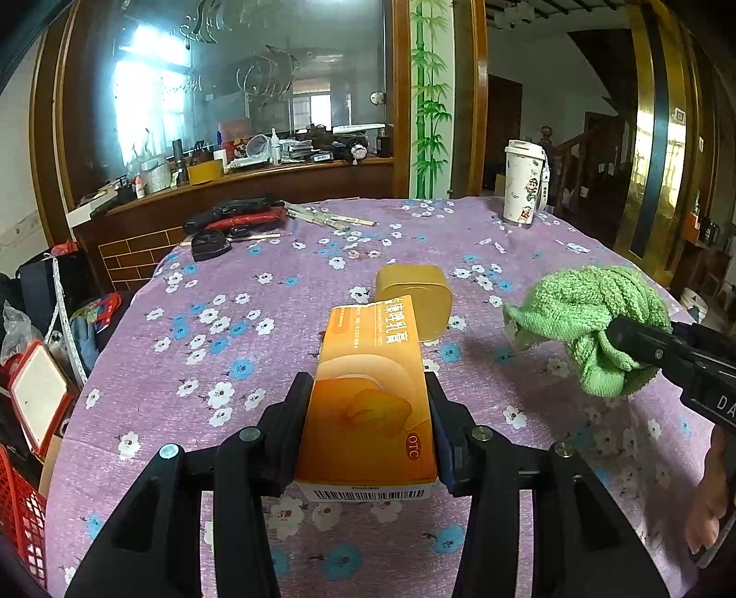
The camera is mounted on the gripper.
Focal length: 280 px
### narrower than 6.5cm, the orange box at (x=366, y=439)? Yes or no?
Yes

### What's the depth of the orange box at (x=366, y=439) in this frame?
Approximately 8.8cm

